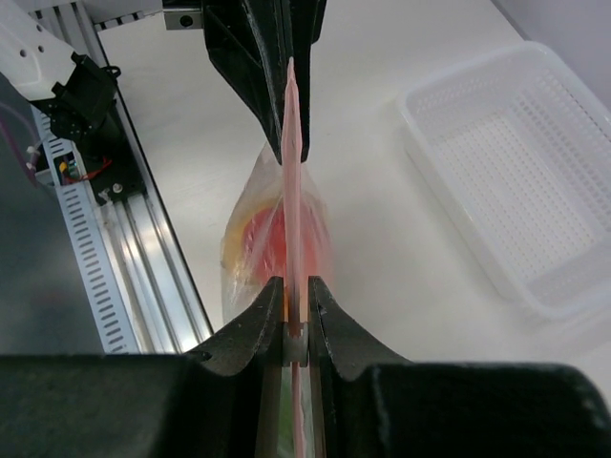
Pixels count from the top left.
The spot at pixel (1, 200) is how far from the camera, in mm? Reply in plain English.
It's about 528 millimeters away.

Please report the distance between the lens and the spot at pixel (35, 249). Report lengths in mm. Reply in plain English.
Depth: 507 millimeters.

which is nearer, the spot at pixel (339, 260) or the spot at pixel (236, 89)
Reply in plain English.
Looks like the spot at pixel (236, 89).

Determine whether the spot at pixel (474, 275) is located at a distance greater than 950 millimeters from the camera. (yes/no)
no

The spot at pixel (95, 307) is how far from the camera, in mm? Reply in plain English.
484 millimeters, roughly.

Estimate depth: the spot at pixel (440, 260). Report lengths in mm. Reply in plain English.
I'd estimate 534 millimeters.

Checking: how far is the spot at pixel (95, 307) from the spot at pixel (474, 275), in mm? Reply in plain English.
That's roughly 516 millimeters.

